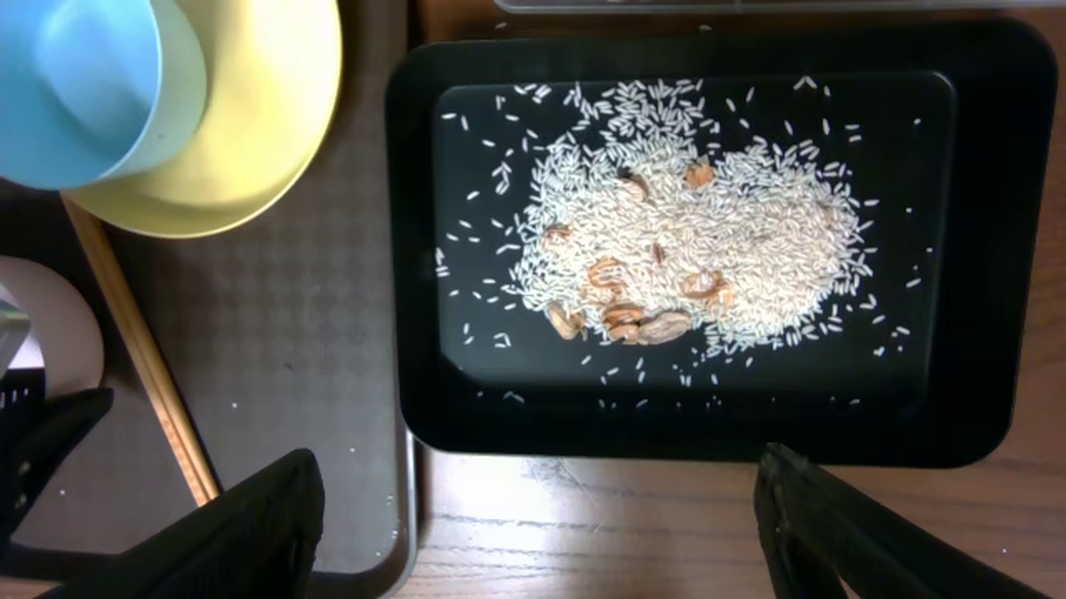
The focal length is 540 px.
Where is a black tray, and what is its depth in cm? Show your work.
Pixel: (963, 74)
Edge pixels: (394, 266), (1033, 241)
Apparent size = sqrt((1033 - 394)**2 + (266 - 241)**2) = 639 px
True size ~ 27.9 cm
Depth = focal length * true size / apparent size = 540 * 27.9 / 639 = 23.6 cm
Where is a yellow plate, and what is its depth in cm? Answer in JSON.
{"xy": [268, 40], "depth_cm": 27.2}
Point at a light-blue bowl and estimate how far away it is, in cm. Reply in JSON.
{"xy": [102, 57], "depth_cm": 28.3}
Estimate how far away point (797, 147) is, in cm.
25.7
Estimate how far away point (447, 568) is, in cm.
31.5
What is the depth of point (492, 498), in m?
0.305
